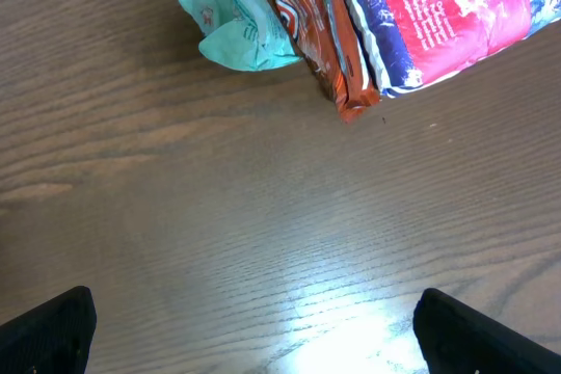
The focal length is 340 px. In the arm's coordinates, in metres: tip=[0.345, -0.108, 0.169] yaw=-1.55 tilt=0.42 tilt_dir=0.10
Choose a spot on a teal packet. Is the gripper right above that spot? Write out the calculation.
Teal packet: pixel (245, 43)
Going straight down, the gripper lands at: (258, 221)
Error right in the picture ≈ -0.009 m
Error up in the picture ≈ 0.124 m
Picture right, in the arm's axes = (cos(yaw), sin(yaw)) = (cos(-1.55), sin(-1.55)) = (0.021, -1.000)
Picture up, in the arm's axes = (-sin(yaw), cos(yaw)) = (1.000, 0.021)
Move = error right × picture right + error up × picture up = -0.009 × (0.021, -1.000) + 0.124 × (1.000, 0.021) = (0.124, 0.012) m
New position = tip + move = (0.345, -0.108) + (0.124, 0.012) = (0.469, -0.096) m
Distance to move = √(0.124² + 0.012²) = 0.125 m
Lined up (within 0.02 m)? 0.125 ≥ 0.02, so no
